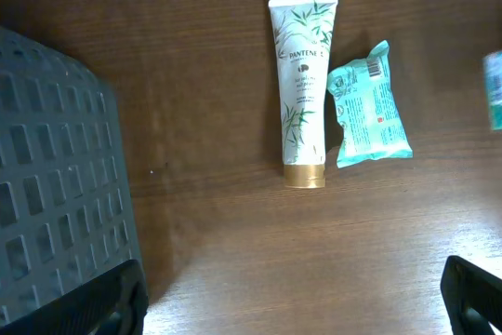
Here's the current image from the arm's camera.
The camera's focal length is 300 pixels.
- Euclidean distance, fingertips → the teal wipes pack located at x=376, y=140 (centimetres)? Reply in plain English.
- Distance from the fingertips to the teal wipes pack located at x=376, y=140: 26.4 cm.
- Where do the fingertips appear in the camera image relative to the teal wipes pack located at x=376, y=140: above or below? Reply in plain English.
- In the camera image, the fingertips are below the teal wipes pack located at x=376, y=140.
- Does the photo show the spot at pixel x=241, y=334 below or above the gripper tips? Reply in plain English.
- The spot at pixel x=241, y=334 appears below the gripper tips in the photo.
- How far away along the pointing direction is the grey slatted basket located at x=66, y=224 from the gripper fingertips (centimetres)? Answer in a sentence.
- The approach depth from the fingertips to the grey slatted basket is about 12.7 cm.
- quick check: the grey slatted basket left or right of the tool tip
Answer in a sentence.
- To reach the grey slatted basket, the hand has to go left.
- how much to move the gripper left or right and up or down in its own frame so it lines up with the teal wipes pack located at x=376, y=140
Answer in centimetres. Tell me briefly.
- Shift 8.9 cm right and 4.8 cm down.
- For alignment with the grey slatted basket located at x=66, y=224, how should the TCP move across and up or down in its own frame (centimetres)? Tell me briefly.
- Shift 18.6 cm left and 7.6 cm down.
